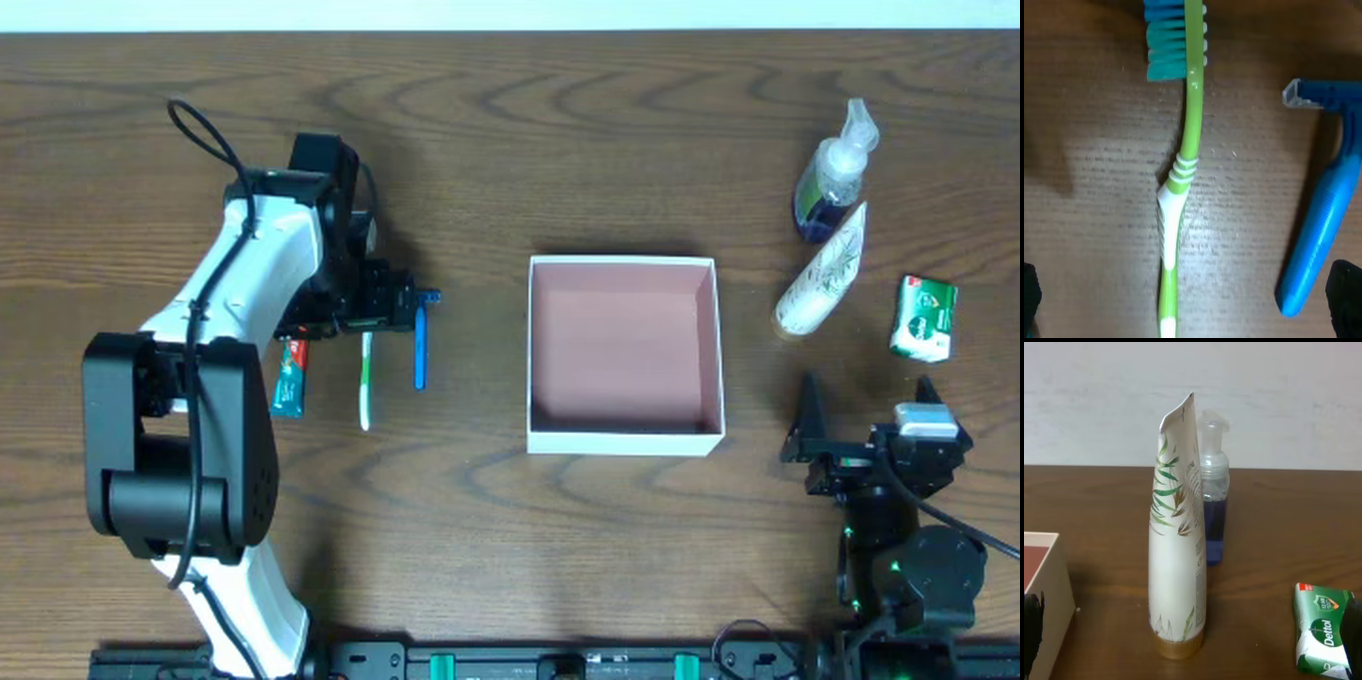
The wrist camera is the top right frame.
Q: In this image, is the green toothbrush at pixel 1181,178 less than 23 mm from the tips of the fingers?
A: No.
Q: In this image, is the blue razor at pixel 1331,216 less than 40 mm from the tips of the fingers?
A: No.
